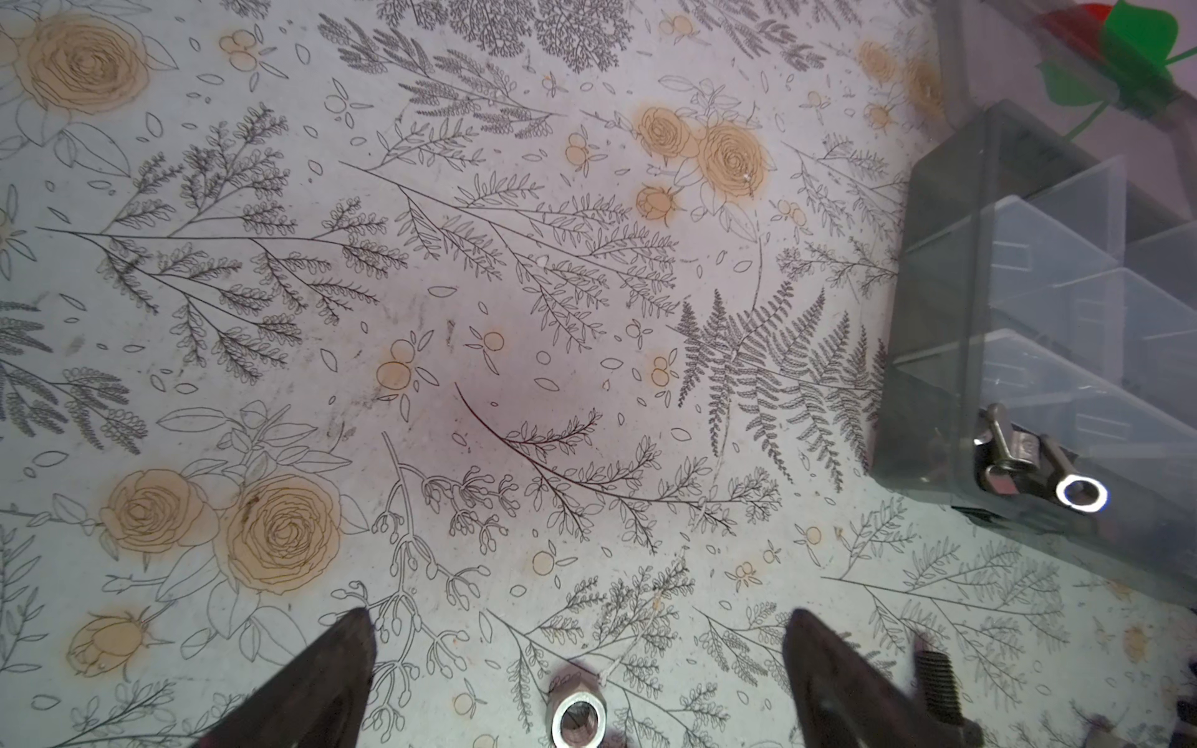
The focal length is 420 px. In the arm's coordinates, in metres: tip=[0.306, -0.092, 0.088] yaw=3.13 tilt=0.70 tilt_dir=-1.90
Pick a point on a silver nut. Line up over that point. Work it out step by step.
Silver nut: at (580, 714)
Spot straight below the gripper: (525, 565)
Offset right in the image ≈ 0.023 m
Offset up in the image ≈ -0.055 m
Image right, in the arm's axes = (cos(yaw), sin(yaw)) = (cos(3.13), sin(3.13)) = (-1.000, 0.012)
Image up, in the arm's axes = (-sin(yaw), cos(yaw)) = (-0.012, -1.000)
Move = offset right * image right + offset up * image up = 0.023 * (-1.000, 0.012) + (-0.055) * (-0.012, -1.000) = (-0.022, 0.055) m
Goal = tip + move = (0.306, -0.092) + (-0.022, 0.055) = (0.284, -0.037) m
Distance to move = sqrt((-0.022)^2 + 0.055^2) = 0.059 m
Lined up before the move (within 0.02 m)? 0.059 >= 0.02, so no
